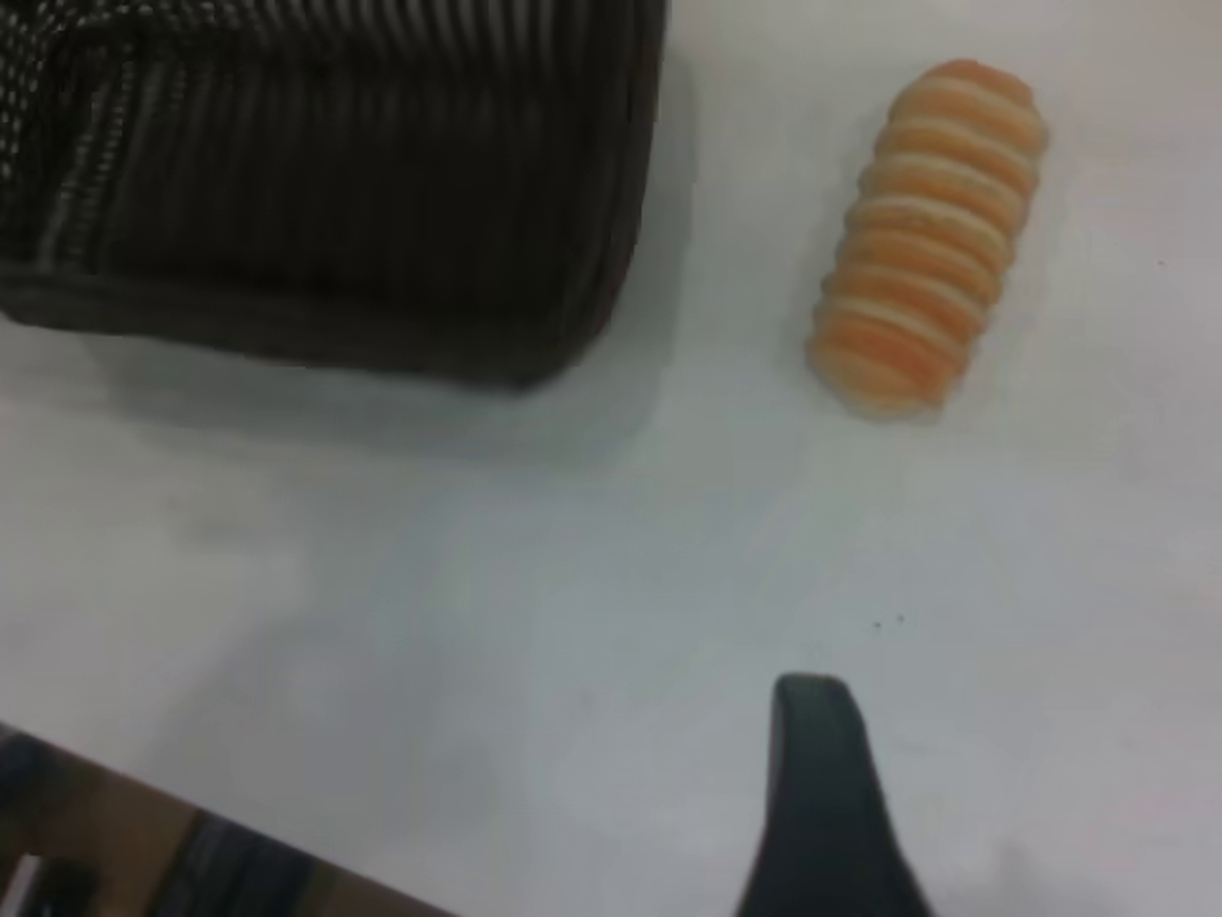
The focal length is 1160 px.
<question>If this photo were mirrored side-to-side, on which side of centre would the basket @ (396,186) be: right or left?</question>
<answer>right</answer>
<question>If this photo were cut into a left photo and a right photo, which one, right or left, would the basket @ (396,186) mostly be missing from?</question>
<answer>right</answer>
